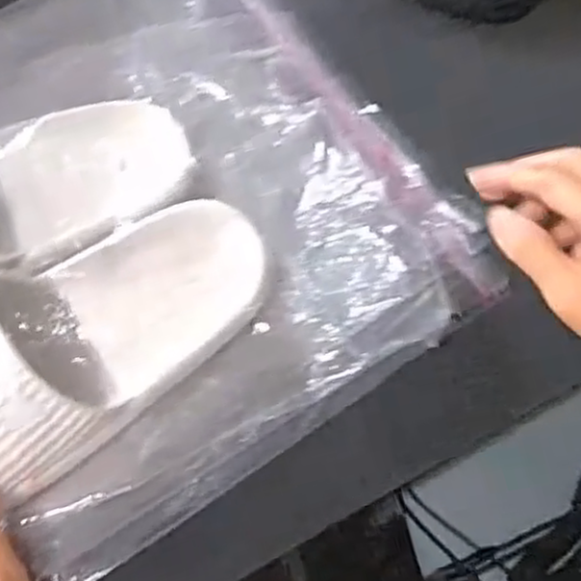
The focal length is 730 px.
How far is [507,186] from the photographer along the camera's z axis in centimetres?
40.2

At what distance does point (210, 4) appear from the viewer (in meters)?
0.509

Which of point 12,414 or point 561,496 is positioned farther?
point 561,496

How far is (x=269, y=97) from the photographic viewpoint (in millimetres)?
483

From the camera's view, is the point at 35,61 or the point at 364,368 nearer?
the point at 364,368

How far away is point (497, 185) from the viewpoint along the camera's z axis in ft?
1.326

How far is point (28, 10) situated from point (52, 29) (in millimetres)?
19

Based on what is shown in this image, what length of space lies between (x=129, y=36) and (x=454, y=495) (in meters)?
0.507

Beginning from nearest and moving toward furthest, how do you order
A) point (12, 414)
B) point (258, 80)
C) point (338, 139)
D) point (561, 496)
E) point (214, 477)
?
point (12, 414) → point (214, 477) → point (338, 139) → point (258, 80) → point (561, 496)

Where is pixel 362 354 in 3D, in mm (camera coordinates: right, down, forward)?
(37, 36, 405)

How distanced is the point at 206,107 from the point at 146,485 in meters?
0.225

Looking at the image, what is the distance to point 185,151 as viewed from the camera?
45.2 cm

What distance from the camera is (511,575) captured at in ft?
2.250

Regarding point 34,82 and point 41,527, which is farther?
point 34,82

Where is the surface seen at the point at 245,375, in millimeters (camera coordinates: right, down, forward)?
(-26, 47, 399)

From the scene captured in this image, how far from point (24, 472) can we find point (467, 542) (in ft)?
1.609

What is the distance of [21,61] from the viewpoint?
47.5cm

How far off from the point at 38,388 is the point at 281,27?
30.5 centimetres

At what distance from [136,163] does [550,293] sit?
24.3cm

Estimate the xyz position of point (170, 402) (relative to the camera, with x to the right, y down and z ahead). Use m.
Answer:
(-0.065, 0.061, 0.386)

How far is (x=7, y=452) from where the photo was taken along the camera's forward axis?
0.348 metres

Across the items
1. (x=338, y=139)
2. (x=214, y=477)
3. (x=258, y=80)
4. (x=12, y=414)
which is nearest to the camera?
(x=12, y=414)

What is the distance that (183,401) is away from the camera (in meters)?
0.387
